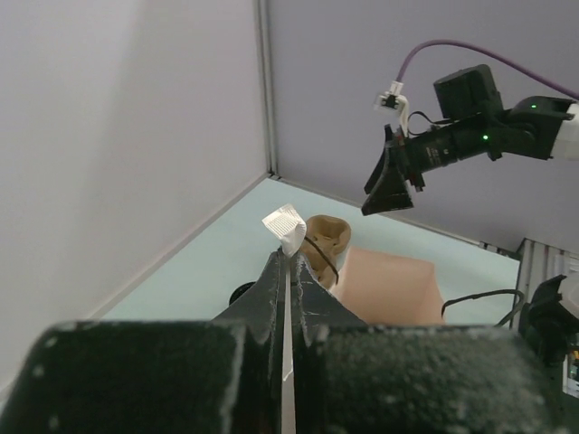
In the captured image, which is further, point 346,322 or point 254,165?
point 254,165

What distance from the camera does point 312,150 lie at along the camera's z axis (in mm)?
1033

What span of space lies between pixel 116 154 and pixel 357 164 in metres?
0.603

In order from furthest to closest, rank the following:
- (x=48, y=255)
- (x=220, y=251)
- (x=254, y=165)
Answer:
(x=254, y=165)
(x=220, y=251)
(x=48, y=255)

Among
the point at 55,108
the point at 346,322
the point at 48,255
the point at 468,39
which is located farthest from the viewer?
the point at 468,39

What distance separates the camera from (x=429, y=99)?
0.783m

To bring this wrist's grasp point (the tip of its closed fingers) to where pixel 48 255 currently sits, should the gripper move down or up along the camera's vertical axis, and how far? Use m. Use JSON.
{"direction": "down", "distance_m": 0.044}

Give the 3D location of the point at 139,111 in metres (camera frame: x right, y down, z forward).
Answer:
(-0.293, -0.207, 0.674)

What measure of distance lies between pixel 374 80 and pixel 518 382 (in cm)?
87.9

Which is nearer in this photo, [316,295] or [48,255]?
[316,295]

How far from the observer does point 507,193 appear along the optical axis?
2.656 feet

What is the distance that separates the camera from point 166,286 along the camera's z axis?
769mm

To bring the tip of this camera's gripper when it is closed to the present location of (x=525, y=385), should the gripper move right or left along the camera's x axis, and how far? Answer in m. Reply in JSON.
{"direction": "right", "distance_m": 0.022}

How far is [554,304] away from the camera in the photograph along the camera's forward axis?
0.534 m

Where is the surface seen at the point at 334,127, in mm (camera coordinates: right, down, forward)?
(112, -247, 951)

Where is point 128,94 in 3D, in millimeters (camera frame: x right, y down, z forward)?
(-300, -230, 643)

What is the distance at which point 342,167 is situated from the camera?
3.313 ft

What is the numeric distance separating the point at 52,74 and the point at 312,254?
0.547m

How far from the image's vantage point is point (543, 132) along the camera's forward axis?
43.1 cm

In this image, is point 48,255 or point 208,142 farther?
point 208,142

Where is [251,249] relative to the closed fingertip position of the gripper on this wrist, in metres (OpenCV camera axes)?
(-0.098, 0.053, 0.703)

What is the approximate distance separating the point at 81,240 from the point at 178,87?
0.361m

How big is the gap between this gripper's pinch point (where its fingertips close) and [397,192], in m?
0.400

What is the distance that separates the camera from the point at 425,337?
0.034 metres

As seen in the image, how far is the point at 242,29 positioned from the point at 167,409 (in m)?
0.945

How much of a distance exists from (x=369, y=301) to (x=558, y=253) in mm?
580

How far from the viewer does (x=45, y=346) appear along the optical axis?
34mm
